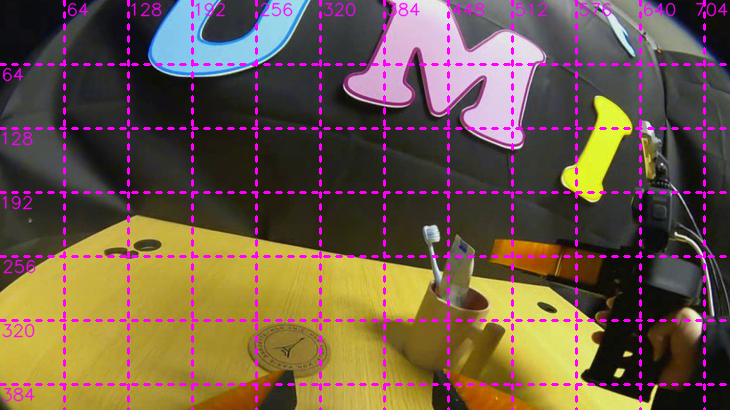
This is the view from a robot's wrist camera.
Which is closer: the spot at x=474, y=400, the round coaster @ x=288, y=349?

The spot at x=474, y=400 sits closer.

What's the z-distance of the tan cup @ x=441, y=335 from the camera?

Approximately 24.4 centimeters.

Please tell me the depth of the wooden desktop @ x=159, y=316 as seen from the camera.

It's about 22.4 centimeters away.

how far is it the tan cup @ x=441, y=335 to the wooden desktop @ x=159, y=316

Roughly 30.8 centimeters.

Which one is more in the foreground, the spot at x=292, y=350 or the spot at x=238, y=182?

The spot at x=292, y=350 is nearer.

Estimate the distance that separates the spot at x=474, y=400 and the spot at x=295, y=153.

Estimated: 45.9 centimeters.

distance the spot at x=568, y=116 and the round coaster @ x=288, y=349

Approximately 71.6 centimeters.

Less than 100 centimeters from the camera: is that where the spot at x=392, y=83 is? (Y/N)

Y

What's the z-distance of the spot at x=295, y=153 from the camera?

Depth: 46.5 centimeters.

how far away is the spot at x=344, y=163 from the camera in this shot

The spot at x=344, y=163 sits about 48.2 centimeters away.

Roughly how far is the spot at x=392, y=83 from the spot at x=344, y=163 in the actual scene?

I'd say 18.1 centimeters.

